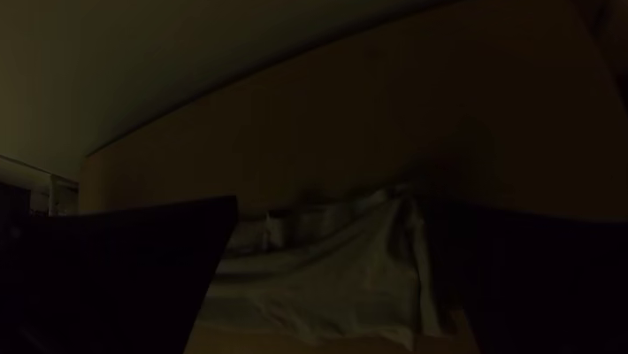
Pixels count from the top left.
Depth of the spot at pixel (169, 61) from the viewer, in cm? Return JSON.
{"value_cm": 44.0}
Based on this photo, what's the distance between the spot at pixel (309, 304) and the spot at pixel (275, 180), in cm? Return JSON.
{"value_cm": 17.0}
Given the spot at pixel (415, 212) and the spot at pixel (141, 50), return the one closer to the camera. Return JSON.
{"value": "spot at pixel (415, 212)"}
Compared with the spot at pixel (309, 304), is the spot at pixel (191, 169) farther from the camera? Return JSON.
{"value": true}
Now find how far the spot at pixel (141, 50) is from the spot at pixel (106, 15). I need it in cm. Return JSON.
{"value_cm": 9.4}
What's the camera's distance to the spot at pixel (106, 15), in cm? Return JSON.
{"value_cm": 30.7}
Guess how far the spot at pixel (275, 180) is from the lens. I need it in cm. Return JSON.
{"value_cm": 41.1}
